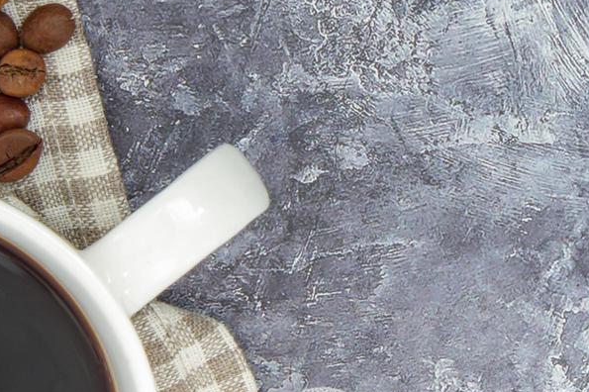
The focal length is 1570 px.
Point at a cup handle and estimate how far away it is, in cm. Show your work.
Pixel: (177, 227)
Edge pixels: (107, 285), (252, 168)
Apparent span = sqrt((252 - 107)^2 + (285 - 168)^2) = 186 px
Real span: about 2.8 cm
Depth = focal length * real span / apparent span = 1570 * 2.8 / 186 = 23.6 cm
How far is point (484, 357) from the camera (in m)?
0.336
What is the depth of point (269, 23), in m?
0.331
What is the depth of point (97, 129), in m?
0.320
